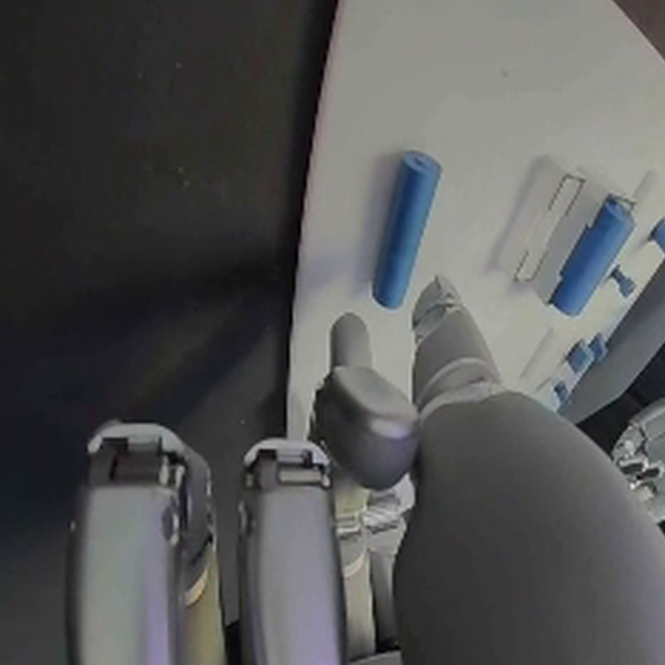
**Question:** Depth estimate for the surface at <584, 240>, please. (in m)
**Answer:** 0.173 meters

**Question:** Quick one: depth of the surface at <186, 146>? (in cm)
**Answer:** 10.4 centimeters

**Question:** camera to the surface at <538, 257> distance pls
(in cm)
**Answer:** 17.9 centimeters

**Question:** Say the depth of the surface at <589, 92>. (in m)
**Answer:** 0.136 meters

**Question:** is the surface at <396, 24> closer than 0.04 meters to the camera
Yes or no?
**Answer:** No

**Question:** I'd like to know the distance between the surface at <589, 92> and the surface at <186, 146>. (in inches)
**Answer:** 6.3 inches

